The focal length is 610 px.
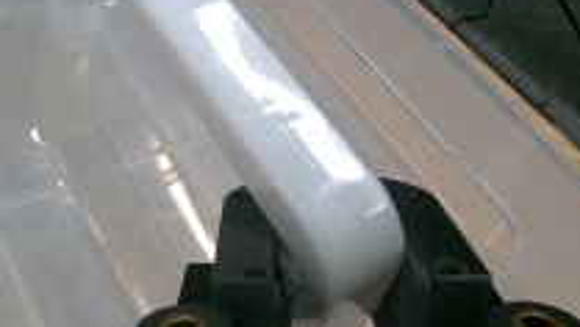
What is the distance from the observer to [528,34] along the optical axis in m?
1.442

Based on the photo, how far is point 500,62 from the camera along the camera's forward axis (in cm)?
138.0

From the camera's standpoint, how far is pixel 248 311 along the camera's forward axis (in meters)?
0.076

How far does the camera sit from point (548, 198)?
0.331 metres

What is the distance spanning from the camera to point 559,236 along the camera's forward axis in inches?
12.56

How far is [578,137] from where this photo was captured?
4.180 feet

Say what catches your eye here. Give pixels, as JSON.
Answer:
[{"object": "handle", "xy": [245, 115]}]
